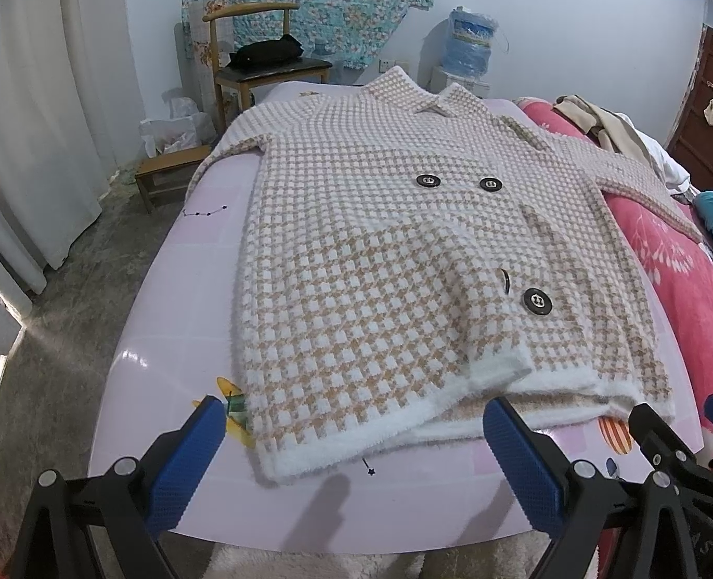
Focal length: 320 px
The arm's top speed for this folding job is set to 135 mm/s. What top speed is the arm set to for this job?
135 mm/s
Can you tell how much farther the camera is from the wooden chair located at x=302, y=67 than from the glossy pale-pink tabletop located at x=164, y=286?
~745 millimetres
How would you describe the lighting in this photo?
Fairly bright, with soft shadows
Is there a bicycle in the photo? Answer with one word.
No
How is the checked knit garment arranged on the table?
It is laid out with its sleeves spread to the sides and its lower front partly folded over.
